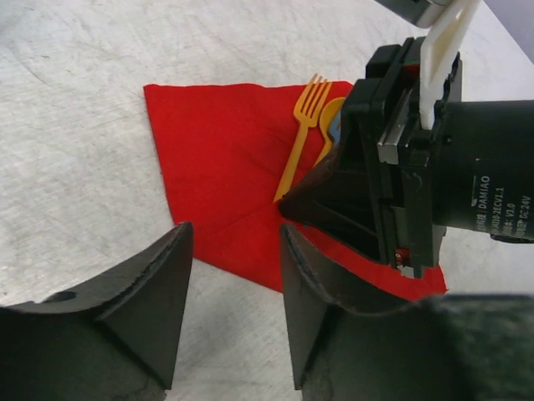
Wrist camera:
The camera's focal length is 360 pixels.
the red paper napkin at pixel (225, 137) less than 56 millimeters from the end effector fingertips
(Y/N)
N
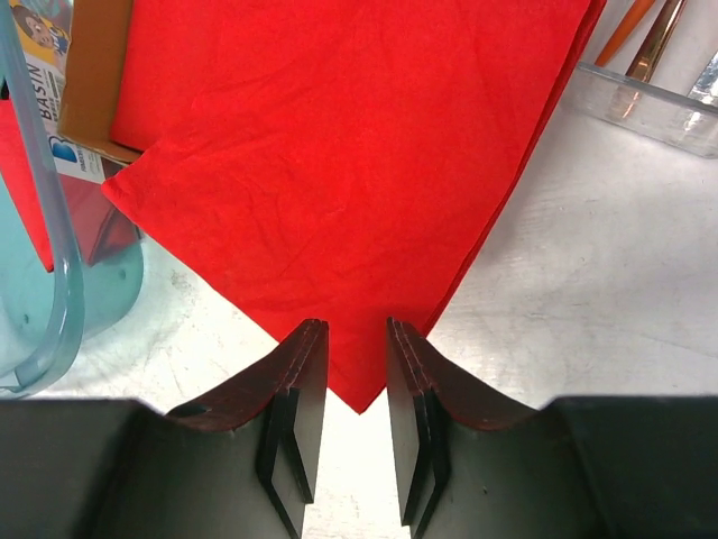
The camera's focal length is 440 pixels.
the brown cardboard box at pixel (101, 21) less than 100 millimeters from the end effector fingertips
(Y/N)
N
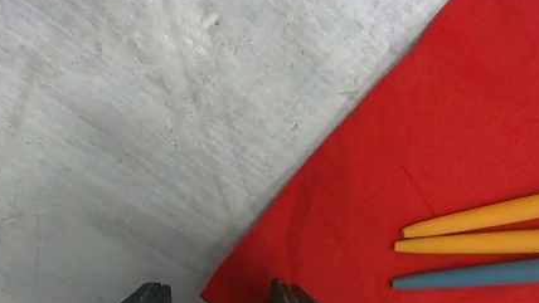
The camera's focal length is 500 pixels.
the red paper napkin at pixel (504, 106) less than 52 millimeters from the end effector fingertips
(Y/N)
N
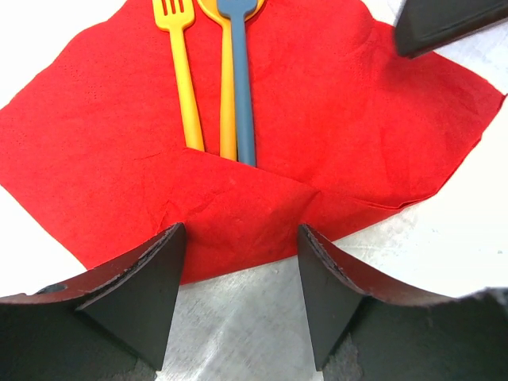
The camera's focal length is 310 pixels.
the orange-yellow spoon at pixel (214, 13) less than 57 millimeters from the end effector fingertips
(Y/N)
N
